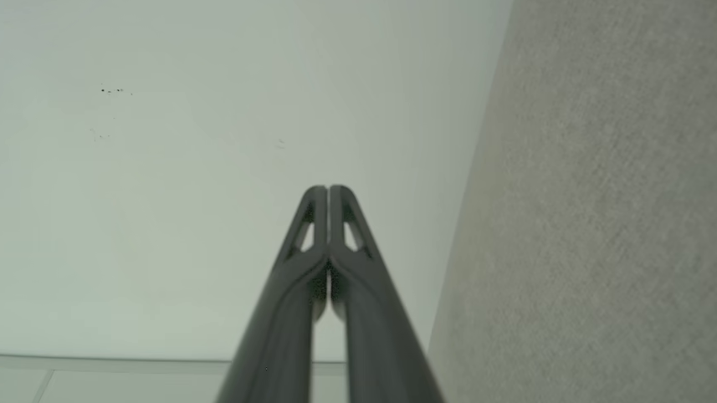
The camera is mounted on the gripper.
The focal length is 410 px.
Of the point at <678, 168> and the point at <233, 264>, the shallower in depth is the point at <678, 168>.
Measured from the camera, the closer of the point at <48, 326> and the point at <588, 81> is the point at <588, 81>.
Checking the point at <204, 120> against the point at <42, 220>, the one with less depth is the point at <204, 120>.
The camera is separated from the point at <115, 230> by 0.728 m.
Taking depth into account, the point at <115, 230> and the point at <42, 220> are 0.137 m apart.
